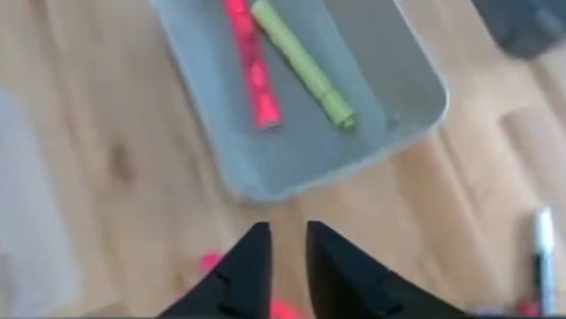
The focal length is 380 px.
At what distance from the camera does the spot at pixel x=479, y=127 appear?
308 millimeters
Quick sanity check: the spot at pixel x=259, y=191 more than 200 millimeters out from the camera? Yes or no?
yes
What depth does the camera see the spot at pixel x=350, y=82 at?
309 millimeters
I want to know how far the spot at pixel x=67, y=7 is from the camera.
321 millimeters
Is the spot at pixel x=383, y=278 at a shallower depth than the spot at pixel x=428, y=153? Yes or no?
yes
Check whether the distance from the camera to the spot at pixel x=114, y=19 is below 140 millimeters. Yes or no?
no
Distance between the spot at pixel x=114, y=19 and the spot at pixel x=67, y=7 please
45 millimeters
